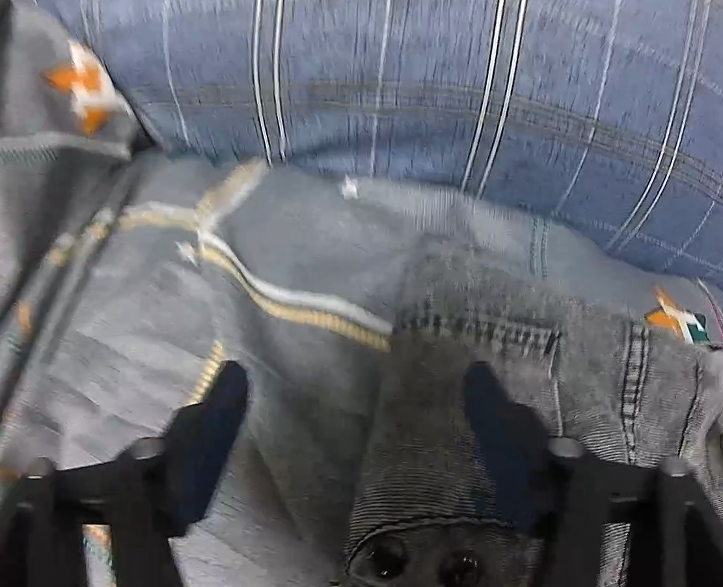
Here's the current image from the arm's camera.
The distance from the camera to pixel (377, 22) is 224mm.
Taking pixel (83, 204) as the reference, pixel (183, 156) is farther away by 79mm.
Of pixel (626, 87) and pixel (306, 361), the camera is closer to pixel (306, 361).
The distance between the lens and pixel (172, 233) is 244mm.
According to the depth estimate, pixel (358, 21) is 224mm from the camera.
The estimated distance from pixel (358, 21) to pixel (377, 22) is 13mm.
